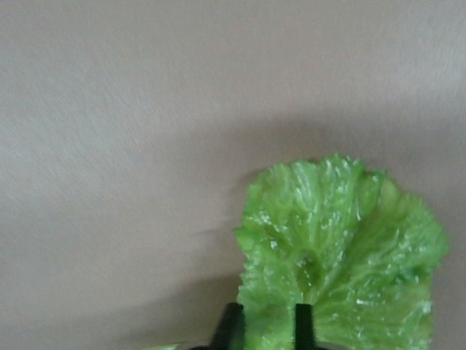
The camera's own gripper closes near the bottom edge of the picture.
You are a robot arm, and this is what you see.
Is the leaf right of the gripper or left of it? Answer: right
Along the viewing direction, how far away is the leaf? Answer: approx. 0.182 meters
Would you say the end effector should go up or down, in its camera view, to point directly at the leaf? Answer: up
